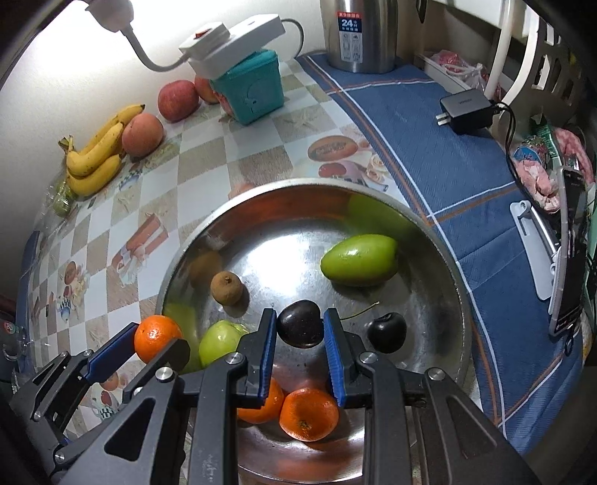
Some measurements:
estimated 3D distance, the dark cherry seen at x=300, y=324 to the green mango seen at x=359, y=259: 5.8 cm
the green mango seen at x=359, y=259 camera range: 14.6 cm
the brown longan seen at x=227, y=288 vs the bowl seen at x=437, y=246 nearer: the bowl
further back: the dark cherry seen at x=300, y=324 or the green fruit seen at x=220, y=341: the green fruit
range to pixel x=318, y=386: 15.2 cm
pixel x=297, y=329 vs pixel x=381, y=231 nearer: pixel x=297, y=329
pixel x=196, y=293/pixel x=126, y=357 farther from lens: pixel x=196, y=293
